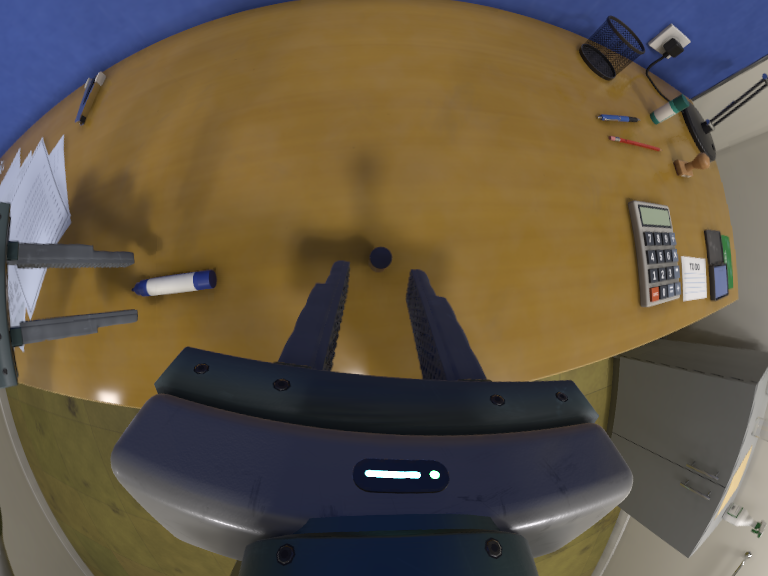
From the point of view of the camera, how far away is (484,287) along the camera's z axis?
0.900 feet

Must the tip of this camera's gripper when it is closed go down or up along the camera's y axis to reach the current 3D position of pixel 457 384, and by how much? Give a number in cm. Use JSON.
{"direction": "down", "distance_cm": 3.3}

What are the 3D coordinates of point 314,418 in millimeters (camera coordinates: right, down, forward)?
(-16, 30, 61)

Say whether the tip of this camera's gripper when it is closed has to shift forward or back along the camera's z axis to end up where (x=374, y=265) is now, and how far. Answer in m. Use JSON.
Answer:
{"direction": "forward", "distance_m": 0.022}

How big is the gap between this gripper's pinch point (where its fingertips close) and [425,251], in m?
0.08

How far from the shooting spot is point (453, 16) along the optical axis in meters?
0.29

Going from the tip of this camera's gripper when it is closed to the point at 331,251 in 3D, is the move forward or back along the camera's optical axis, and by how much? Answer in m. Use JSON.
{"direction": "forward", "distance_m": 0.056}

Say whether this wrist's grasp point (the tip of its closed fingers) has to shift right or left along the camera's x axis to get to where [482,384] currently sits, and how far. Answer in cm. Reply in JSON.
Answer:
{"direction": "right", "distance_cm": 3.3}

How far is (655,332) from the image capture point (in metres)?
0.30

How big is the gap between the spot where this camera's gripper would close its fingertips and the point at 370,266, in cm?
4.8

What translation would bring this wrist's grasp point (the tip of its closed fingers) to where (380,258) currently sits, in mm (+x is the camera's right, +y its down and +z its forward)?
(1, -18, 23)

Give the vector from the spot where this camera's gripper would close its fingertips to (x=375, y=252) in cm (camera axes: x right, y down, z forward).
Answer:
(-0.3, -2.3, 2.3)

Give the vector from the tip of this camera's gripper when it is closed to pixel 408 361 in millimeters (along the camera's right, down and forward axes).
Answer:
(27, 74, 58)

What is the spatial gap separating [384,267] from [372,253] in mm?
15

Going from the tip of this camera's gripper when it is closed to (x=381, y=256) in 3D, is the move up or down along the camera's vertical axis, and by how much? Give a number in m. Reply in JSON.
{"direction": "up", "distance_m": 0.020}

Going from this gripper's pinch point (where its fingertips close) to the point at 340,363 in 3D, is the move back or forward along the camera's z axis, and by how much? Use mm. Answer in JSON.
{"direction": "forward", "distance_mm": 53}

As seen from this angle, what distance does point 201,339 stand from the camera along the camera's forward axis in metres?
0.25

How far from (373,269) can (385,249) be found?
0.03 m

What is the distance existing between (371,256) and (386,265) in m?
0.01

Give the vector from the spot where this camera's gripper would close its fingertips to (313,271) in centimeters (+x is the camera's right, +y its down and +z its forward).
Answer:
(-6.1, -1.0, 5.4)
